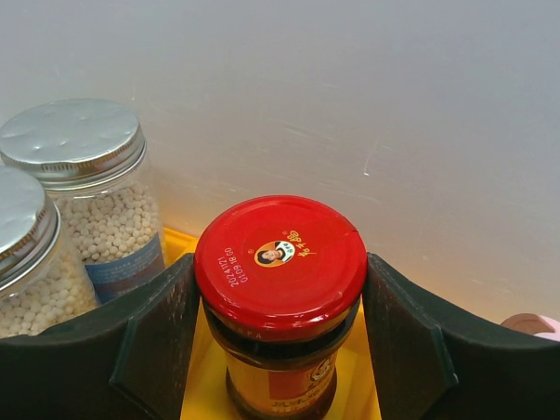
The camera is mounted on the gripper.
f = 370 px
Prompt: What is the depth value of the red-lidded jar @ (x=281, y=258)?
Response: roughly 13.1 centimeters

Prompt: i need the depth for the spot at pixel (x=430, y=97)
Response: roughly 17.1 centimeters

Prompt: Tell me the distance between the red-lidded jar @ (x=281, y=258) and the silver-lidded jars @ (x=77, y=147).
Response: roughly 9.6 centimeters

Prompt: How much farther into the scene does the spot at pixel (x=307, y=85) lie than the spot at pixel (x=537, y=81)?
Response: roughly 3.5 centimeters

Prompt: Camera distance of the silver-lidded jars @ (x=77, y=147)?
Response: roughly 15.0 centimeters

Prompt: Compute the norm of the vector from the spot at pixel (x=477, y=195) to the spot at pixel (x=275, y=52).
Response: roughly 12.8 centimeters

